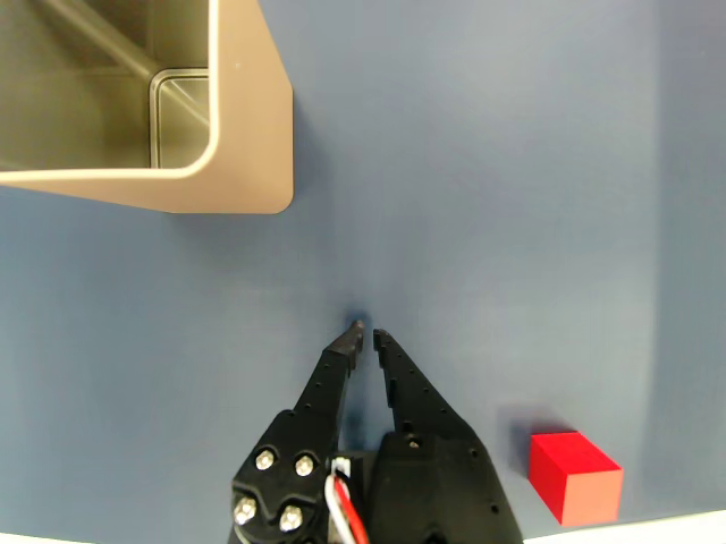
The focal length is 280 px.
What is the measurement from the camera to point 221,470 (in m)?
0.167

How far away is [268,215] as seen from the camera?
16.1cm

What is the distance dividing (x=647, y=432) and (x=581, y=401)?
0.151 ft

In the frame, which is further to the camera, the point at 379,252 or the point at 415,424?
the point at 379,252

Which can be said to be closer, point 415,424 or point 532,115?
point 415,424

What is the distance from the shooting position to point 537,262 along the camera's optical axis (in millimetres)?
161

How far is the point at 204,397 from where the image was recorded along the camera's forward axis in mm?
165

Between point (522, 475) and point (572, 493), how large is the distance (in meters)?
0.034

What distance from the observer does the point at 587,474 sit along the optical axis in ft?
0.441

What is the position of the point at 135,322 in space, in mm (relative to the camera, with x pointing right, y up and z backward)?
(-129, -30, -164)

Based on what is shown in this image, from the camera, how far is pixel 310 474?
7.4 cm

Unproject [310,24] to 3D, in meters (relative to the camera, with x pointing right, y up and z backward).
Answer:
(-0.025, 0.139, -0.156)

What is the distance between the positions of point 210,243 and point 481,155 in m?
0.163

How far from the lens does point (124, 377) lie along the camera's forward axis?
16.5 cm

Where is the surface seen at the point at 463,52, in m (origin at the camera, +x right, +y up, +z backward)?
(0.061, 0.124, -0.156)

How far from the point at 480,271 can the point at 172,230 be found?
0.179 m

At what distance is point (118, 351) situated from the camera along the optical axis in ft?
0.540

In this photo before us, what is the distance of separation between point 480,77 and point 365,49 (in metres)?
0.067

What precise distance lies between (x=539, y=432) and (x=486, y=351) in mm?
58

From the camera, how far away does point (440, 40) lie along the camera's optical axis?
15.6 centimetres

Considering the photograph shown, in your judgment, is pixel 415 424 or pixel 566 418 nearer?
pixel 415 424
